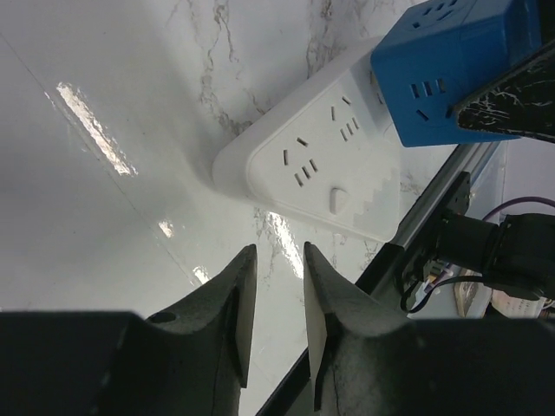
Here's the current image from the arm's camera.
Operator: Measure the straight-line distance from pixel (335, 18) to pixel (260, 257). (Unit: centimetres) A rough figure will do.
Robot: Approximately 16cm
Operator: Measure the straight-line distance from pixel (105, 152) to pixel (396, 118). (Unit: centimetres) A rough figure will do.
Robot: Approximately 14cm
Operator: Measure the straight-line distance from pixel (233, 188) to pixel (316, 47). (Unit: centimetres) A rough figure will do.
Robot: Approximately 11cm
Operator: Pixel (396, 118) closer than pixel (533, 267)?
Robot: Yes
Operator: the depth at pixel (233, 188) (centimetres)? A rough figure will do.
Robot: Approximately 17cm
